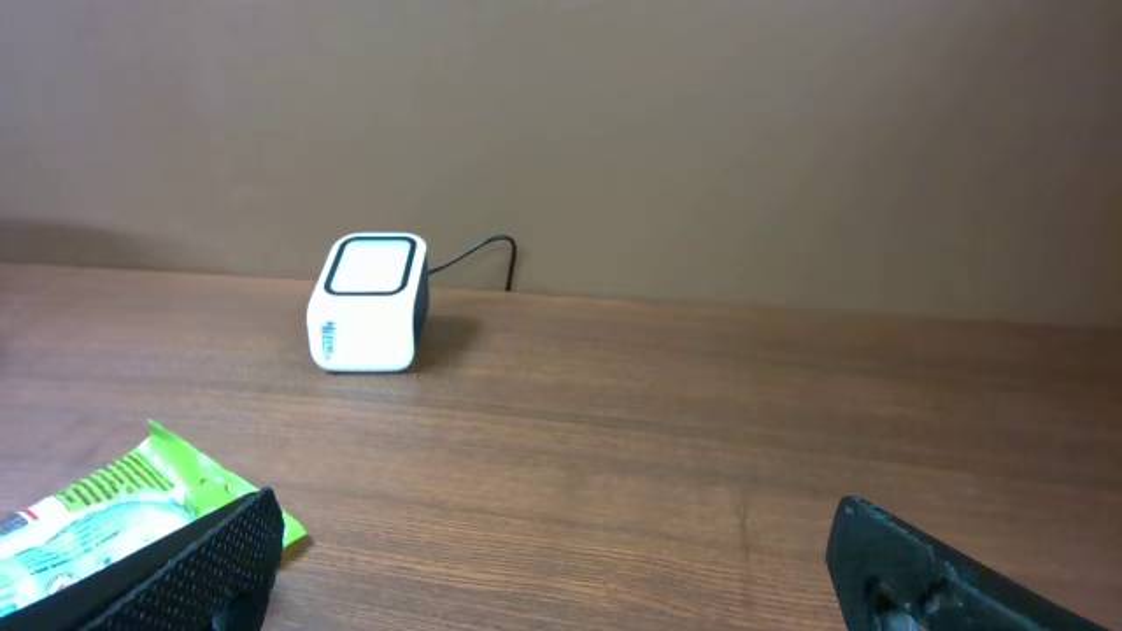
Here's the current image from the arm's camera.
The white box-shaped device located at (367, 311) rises 87 millimetres from the table.
